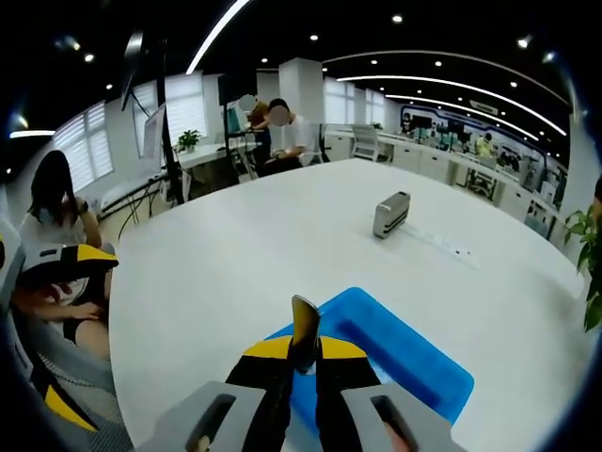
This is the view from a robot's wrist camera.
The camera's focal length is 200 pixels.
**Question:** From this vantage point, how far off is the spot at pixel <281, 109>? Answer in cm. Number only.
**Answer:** 159.1

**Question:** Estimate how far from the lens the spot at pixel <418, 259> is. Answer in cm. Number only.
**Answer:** 30.8

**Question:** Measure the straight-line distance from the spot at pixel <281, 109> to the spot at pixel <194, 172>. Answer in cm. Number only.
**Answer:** 132.8

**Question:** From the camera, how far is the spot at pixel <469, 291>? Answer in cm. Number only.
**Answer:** 23.3

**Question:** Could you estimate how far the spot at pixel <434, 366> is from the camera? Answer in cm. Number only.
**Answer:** 12.5

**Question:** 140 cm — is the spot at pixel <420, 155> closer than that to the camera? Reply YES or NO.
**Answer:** NO

